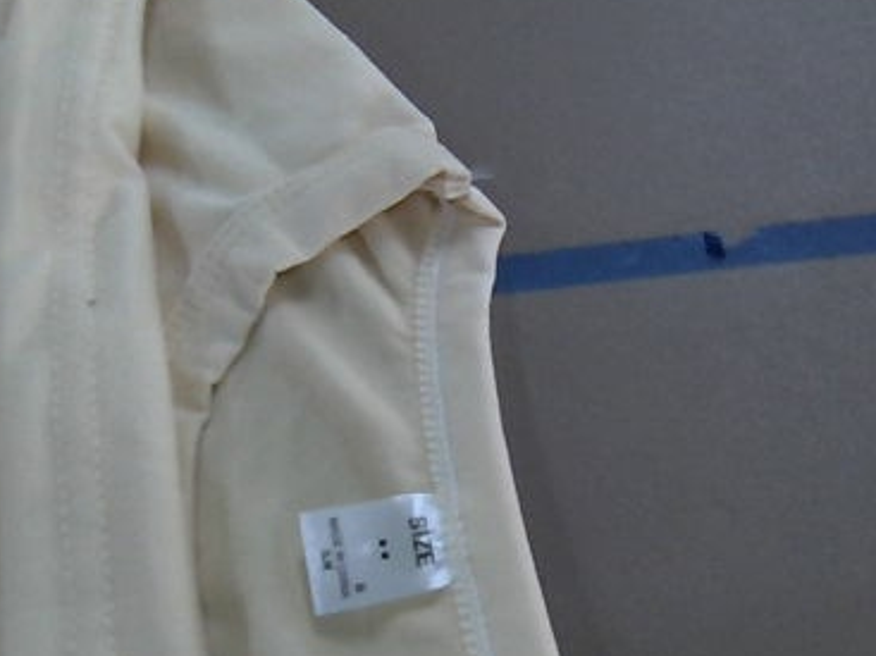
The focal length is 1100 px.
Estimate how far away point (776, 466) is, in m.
0.221
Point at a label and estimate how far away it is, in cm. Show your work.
Position in the image: (373, 552)
Edge pixels: (306, 565), (442, 541)
Apparent size = √((442 − 306)² + (565 − 541)²) = 138 px
Physical size ≈ 2.6 cm
Depth = focal length × physical size / apparent size = 1100 × 2.6 / 138 = 20.7 cm
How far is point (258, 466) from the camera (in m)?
0.213
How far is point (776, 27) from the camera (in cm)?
26.5
